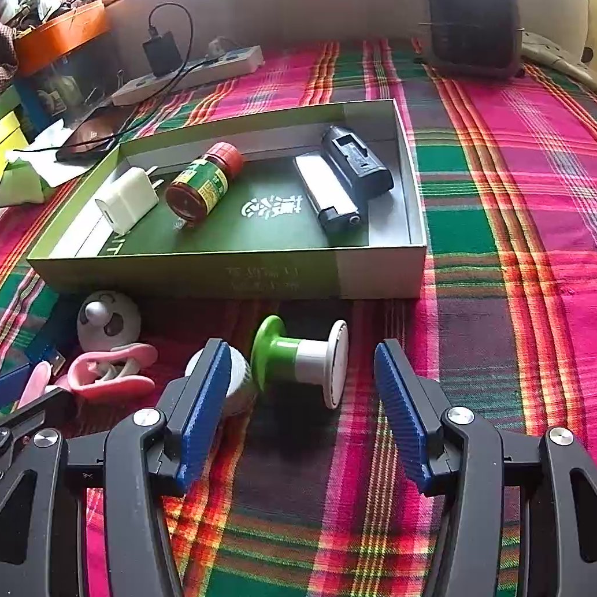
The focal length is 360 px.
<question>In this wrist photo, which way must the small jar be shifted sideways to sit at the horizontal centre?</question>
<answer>right</answer>
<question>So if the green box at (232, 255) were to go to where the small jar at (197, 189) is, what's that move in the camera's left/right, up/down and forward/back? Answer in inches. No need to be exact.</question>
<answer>left 1 inch, up 2 inches and forward 2 inches</answer>
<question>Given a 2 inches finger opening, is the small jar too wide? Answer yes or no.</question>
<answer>no</answer>
